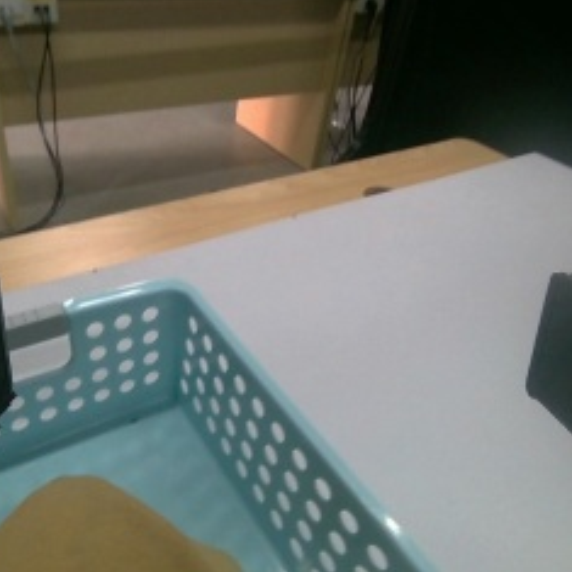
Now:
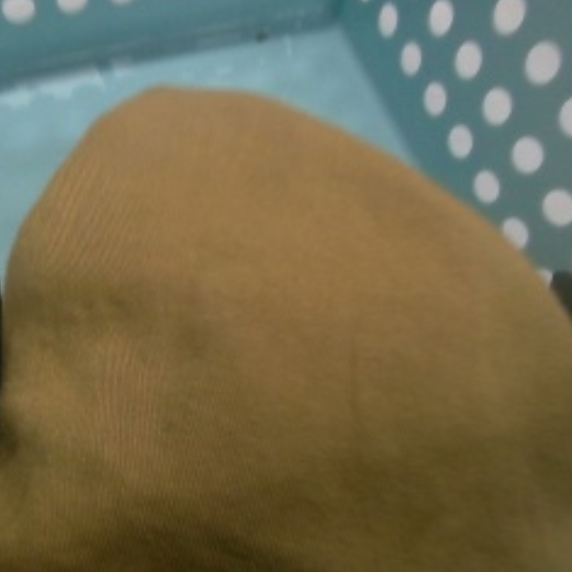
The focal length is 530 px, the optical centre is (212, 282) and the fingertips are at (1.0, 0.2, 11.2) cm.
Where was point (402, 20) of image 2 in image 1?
[202, 406]
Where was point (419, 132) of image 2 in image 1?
[225, 463]
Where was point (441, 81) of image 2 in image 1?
[225, 437]
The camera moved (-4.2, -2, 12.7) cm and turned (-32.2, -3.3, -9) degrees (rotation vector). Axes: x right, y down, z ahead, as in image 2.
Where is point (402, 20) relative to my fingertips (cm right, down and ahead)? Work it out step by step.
Match in image 1: (202, 406)
Lens distortion: small
Corrected for the turn = (202, 406) rotated by (32.2, 3.3, 9) degrees = (238, 100)
Disparity in x = 238 - 402 = -164 px
Pixels from centre = 238 - 212 = 26 px
Depth = (focal length · move right - pixels from centre · move ahead) / disparity = (530 · (-4.2) - 26 · 12.7) / (-164) = (-2226 - 330.2) / (-164) = -2556.2 / (-164) = 15.6 cm
Right of the camera = (x - centre x) · depth / focal length = (402 - 212) · 15.6 / 530 = 5.6 cm
Down from the camera = (y - centre y) · depth / focal length = (20 - 282) · 15.6 / 530 = -7.7 cm
From the fingertips = (right, down, depth) - fingertips = (5.6, -7.7, 15.6) - (1.0, 0.2, 11.2) = (4.6, -7.9, 4.4) cm
Between the fingers? no
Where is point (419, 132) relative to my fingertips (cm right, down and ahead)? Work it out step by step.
Match in image 1: (225, 463)
Lens distortion: small
Corrected for the turn = (225, 463) rotated by (32.2, 3.3, 9) degrees = (251, 160)
Disparity in x = 251 - 419 = -168 px
Pixels from centre = 251 - 212 = 39 px
Depth = (focal length · move right - pixels from centre · move ahead) / disparity = (530 · (-4.2) - 39 · 12.7) / (-168) = (-2226 - 495.3) / (-168) = -2721.3 / (-168) = 16.2 cm
Right of the camera = (x - centre x) · depth / focal length = (419 - 212) · 16.2 / 530 = 6.3 cm
Down from the camera = (y - centre y) · depth / focal length = (132 - 282) · 16.2 / 530 = -4.6 cm
From the fingertips = (right, down, depth) - fingertips = (6.3, -4.6, 16.2) - (1.0, 0.2, 11.2) = (5.3, -4.8, 5.0) cm
Between the fingers? no
